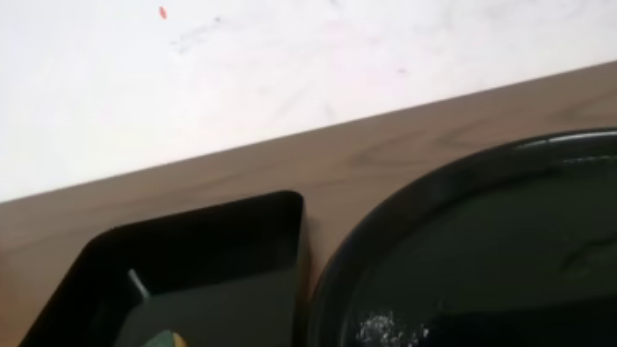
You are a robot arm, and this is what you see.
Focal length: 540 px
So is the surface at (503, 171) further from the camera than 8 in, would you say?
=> Yes
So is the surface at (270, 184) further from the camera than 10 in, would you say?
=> Yes
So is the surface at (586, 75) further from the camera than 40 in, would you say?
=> No
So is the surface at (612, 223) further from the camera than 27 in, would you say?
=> No
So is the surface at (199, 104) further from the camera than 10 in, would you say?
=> Yes
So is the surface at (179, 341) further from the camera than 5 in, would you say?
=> Yes
